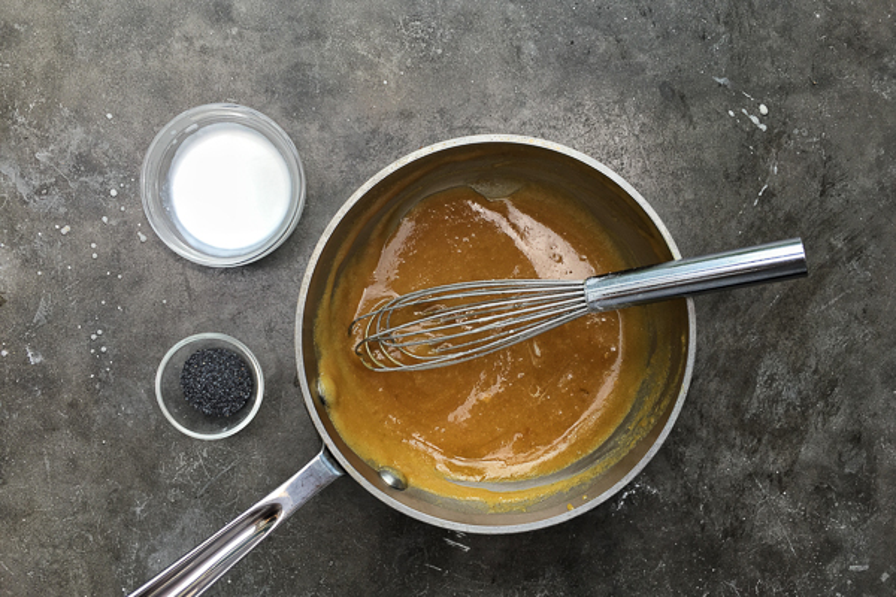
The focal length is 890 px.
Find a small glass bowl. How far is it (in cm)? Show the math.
Location: (163, 191)
Endpoints: (144, 203), (299, 158)
Span in the image = √((299 - 144)² + (203 - 158)²) = 161 px
Physical span ≈ 9.4 cm
Distance = focal length · physical span / span in the image = 890 · 9.4 / 161 = 52.0 cm
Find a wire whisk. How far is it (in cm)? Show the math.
Location: (547, 306)
Endpoints: (354, 347), (802, 252)
Span in the image = √((802 - 354)² + (347 - 252)²) = 458 px
Physical span ≈ 23.5 cm
Distance = focal length · physical span / span in the image = 890 · 23.5 / 458 = 45.7 cm
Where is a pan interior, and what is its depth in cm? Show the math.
Location: (501, 182)
Endpoints: (423, 152), (605, 496)
Span in the image = √((605 - 423)² + (496 - 152)²) = 389 px
Physical span ≈ 20.4 cm
Distance = focal length · physical span / span in the image = 890 · 20.4 / 389 = 46.7 cm
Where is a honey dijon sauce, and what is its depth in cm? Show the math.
Location: (492, 388)
Endpoints: (384, 466), (590, 215)
Span in the image = √((590 - 384)² + (466 - 215)²) = 325 px
Physical span ≈ 17.6 cm
Distance = focal length · physical span / span in the image = 890 · 17.6 / 325 = 48.2 cm
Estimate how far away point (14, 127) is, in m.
0.52
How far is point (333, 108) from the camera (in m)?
0.52
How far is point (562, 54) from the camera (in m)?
0.52
